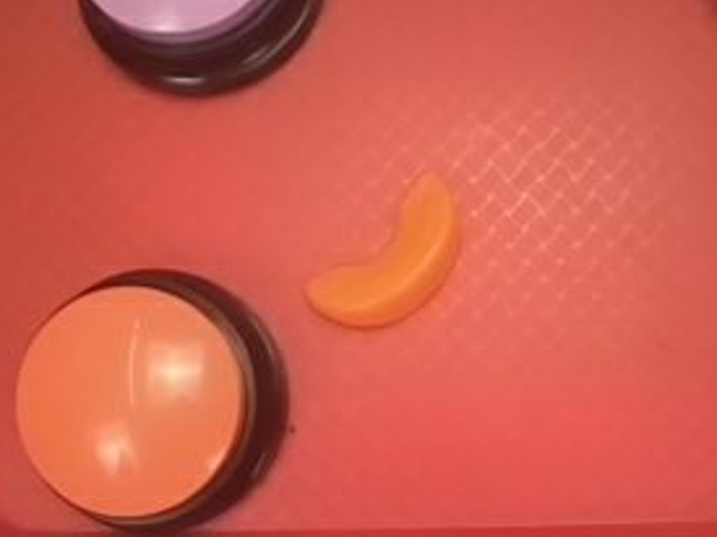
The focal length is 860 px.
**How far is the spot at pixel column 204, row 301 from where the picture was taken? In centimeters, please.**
approximately 27.9 cm

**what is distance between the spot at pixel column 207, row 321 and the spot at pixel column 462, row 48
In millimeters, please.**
approximately 131 mm

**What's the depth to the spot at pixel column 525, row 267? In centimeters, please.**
approximately 29.1 cm

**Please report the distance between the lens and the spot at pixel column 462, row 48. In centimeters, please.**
approximately 30.7 cm

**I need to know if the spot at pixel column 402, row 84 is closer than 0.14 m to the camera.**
no

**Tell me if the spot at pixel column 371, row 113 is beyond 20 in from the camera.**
no

